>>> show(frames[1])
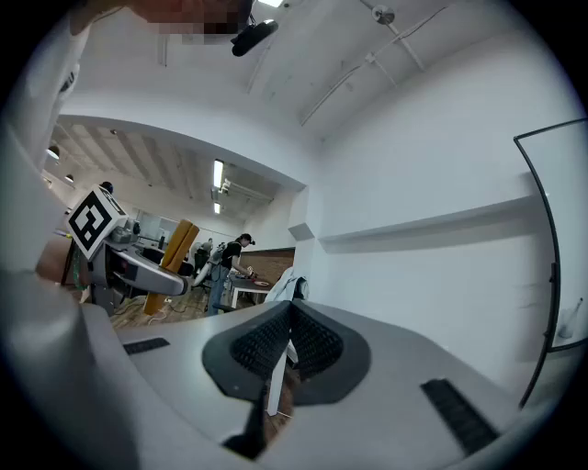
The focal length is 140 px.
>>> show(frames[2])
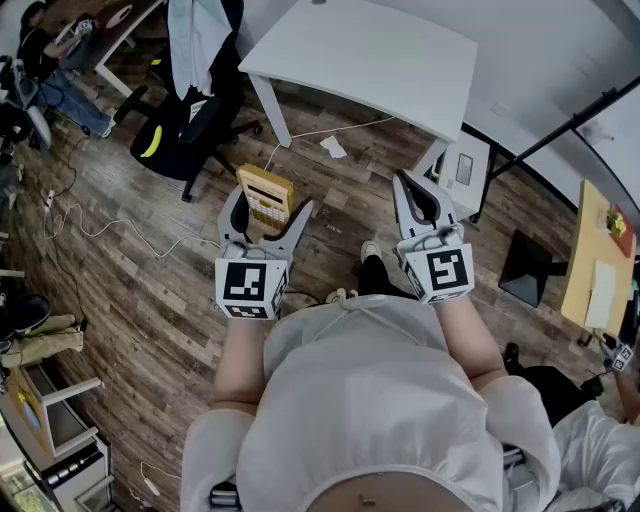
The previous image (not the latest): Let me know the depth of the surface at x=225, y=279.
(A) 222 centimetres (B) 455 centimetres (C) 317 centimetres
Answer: A
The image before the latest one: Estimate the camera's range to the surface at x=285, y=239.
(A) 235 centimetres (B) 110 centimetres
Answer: A
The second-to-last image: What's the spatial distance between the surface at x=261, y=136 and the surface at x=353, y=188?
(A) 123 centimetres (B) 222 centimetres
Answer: A
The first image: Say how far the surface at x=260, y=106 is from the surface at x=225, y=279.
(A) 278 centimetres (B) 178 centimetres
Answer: A
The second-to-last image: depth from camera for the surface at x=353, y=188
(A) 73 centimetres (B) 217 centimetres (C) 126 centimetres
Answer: C
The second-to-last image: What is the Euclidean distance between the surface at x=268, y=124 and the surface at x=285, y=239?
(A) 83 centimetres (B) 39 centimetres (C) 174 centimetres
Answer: C
